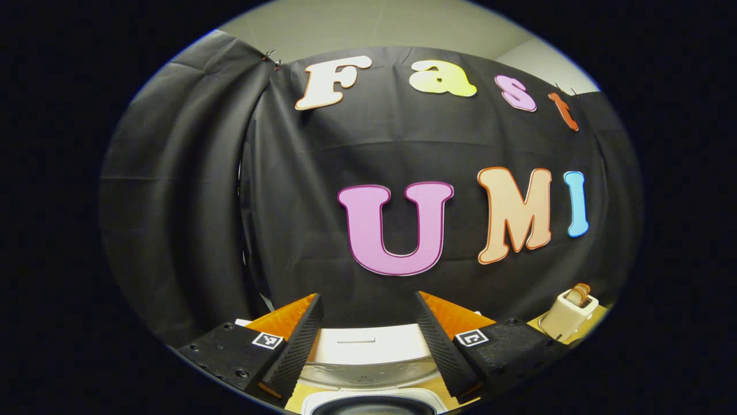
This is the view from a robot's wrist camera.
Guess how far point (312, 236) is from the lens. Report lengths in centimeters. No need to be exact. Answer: 50
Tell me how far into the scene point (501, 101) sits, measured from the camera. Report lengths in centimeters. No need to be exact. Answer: 41
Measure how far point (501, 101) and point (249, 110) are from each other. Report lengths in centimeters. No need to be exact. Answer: 87
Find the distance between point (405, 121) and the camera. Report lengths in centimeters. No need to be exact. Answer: 46
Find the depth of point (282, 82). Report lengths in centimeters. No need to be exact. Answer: 54
